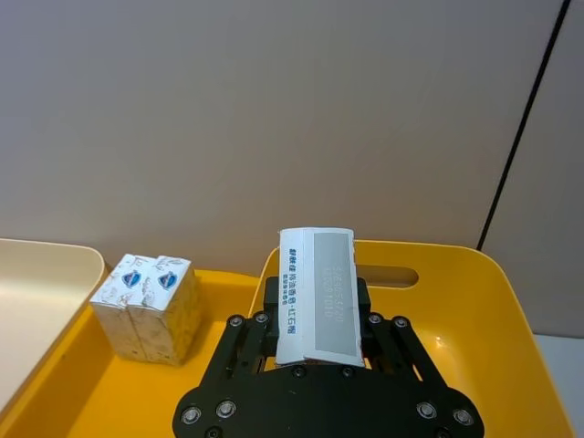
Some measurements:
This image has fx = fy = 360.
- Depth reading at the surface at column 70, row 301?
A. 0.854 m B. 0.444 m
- B
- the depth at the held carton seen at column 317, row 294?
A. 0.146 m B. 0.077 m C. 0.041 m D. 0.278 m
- A
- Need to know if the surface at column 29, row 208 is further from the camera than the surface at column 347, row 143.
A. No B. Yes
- B
